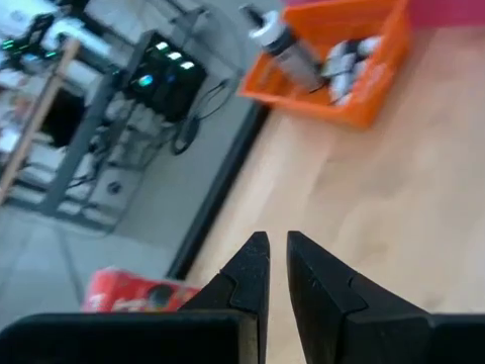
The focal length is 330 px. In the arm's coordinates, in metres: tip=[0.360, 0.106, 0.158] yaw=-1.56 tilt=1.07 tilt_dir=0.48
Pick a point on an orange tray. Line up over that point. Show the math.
Orange tray: pixel (329, 21)
Going straight down, the gripper lands at: (419, 313)
Error right in the picture ≈ -0.001 m
Error up in the picture ≈ 0.280 m
Picture right, in the arm's axes = (cos(yaw), sin(yaw)) = (cos(-1.56), sin(-1.56)) = (0.011, -1.000)
Picture up, in the arm's axes = (-sin(yaw), cos(yaw)) = (1.000, 0.011)
Move = error right · picture right + error up · picture up = -0.001 · (0.011, -1.000) + 0.280 · (1.000, 0.011) = (0.280, 0.004) m
Target = tip + move = (0.360, 0.106) + (0.280, 0.004) = (0.640, 0.110) m
Distance to move = √(0.280² + 0.004²) = 0.280 m
Lined up before moving (within 0.02 m)? 0.280 ≥ 0.02, so no
